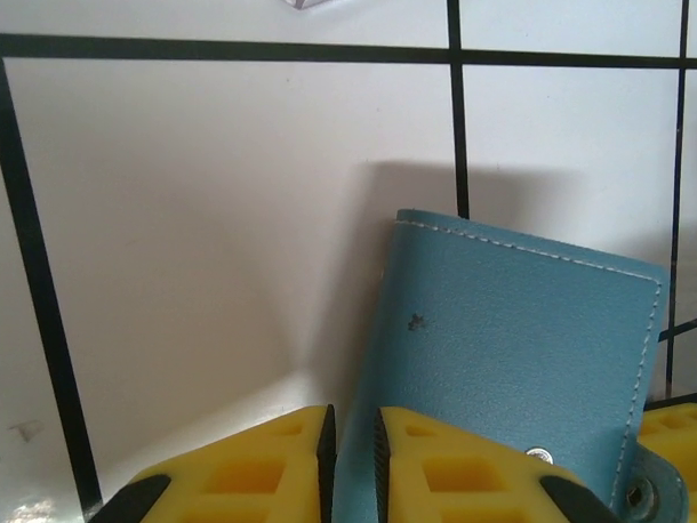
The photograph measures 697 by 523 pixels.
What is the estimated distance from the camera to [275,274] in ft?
0.34

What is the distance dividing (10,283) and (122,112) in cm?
3.8

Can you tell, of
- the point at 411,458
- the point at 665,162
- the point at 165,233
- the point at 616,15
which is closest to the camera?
the point at 411,458

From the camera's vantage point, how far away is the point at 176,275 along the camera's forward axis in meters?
0.10

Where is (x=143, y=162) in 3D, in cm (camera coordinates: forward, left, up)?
(8.9, 4.1, 2.0)

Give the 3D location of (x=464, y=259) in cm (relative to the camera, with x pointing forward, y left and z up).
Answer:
(9.8, -2.5, 0.0)

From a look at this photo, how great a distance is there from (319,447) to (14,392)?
0.197 ft

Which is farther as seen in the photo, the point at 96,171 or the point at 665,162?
the point at 665,162

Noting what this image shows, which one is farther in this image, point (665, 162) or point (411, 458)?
point (665, 162)

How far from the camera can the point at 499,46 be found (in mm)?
123

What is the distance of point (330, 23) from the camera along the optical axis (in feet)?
0.33

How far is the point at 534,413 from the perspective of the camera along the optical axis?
0.341 feet

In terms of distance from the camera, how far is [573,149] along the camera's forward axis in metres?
0.14

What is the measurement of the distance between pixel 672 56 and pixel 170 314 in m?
0.18

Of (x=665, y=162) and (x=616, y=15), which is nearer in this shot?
(x=616, y=15)

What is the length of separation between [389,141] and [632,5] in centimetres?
10.1

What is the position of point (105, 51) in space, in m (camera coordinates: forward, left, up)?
(0.084, 0.046, 0.039)

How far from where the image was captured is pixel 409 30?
0.11 m

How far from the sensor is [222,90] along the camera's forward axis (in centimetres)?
9.4

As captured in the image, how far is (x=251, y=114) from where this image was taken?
9.7 centimetres

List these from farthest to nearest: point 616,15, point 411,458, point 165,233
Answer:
point 616,15, point 165,233, point 411,458

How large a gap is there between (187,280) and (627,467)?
0.379ft

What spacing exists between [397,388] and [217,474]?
0.04 meters
